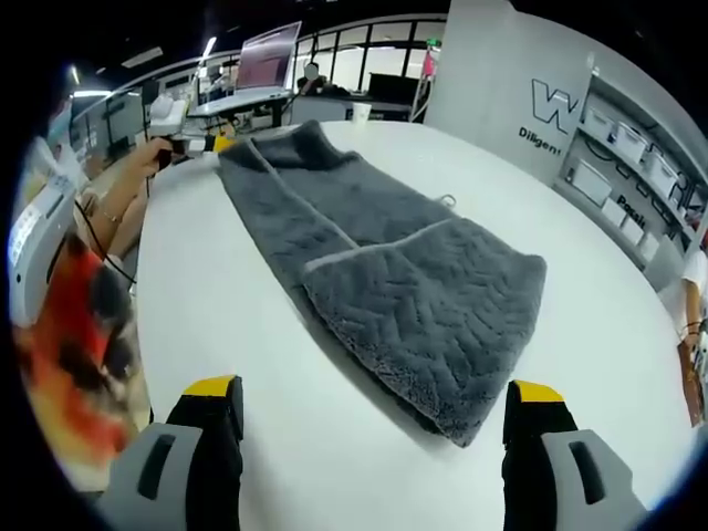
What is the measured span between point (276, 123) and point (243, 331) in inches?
32.42

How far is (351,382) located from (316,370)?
26 mm

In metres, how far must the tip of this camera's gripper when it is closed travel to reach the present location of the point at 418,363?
0.021

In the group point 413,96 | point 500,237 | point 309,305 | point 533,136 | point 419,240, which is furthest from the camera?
point 413,96

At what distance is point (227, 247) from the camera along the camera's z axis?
225 mm

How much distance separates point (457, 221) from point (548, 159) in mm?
2507

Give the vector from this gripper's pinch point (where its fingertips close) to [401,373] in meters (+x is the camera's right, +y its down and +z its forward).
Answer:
(0.009, 0.001, -0.001)

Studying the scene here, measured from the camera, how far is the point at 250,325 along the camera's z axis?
0.552ft

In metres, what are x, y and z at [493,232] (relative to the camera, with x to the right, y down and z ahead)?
(0.196, -0.066, 0.319)

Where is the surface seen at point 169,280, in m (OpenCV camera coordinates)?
(-0.205, 0.005, 0.181)

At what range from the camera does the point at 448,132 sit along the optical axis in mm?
2253

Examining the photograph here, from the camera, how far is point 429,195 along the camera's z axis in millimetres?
370

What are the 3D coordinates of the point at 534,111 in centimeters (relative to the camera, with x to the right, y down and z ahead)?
(174.9, -171.0, 148.8)

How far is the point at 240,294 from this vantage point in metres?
0.186

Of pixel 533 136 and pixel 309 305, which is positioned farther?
pixel 533 136

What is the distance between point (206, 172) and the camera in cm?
36.7

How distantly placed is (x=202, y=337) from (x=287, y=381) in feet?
0.265

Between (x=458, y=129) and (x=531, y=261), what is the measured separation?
8.824 feet

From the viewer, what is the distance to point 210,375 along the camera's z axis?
13.3cm

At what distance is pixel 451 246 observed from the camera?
9.86 inches

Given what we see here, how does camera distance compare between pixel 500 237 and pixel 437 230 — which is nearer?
pixel 437 230

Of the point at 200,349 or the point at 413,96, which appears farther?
the point at 413,96

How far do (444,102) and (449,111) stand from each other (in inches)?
5.05

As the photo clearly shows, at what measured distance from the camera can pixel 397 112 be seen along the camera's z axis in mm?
2232

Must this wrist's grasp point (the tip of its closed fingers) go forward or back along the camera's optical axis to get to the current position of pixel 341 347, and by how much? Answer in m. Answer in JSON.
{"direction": "forward", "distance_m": 0.040}

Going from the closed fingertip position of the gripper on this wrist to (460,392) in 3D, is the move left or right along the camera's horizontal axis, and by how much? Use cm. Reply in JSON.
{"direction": "right", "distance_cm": 4.4}

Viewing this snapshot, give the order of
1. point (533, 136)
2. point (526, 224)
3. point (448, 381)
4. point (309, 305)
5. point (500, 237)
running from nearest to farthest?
point (448, 381), point (309, 305), point (500, 237), point (526, 224), point (533, 136)
